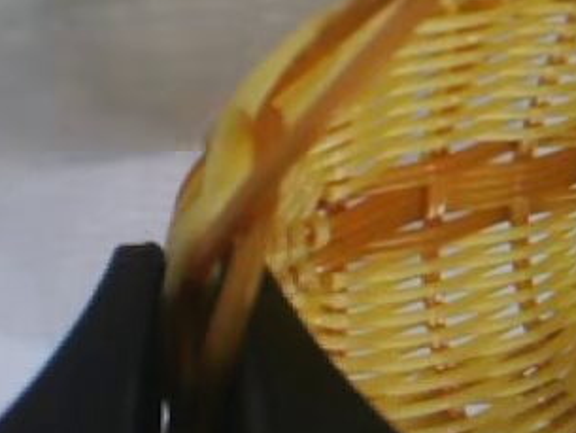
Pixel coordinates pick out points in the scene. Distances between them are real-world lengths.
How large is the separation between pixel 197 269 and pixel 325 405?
0.030 metres

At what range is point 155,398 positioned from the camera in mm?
87

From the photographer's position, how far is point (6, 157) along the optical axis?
198 mm

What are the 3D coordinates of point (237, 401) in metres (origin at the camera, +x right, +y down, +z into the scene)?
(-0.005, 0.016, 0.089)

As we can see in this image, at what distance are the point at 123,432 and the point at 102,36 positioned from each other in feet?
0.440

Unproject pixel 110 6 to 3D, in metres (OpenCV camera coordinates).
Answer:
(-0.037, -0.044, 0.200)

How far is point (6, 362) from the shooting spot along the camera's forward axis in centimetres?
21.4

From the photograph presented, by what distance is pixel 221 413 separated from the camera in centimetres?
9.2

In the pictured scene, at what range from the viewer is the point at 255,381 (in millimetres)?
90

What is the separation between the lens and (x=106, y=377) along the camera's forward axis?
90mm

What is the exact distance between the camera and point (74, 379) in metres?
0.089

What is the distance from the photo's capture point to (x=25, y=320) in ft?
0.699

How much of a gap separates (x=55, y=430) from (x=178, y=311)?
2.5 cm

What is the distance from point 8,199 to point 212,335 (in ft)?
0.377

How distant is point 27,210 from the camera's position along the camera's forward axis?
0.205 meters

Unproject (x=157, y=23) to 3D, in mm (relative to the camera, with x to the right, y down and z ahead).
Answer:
(-28, -42, 208)
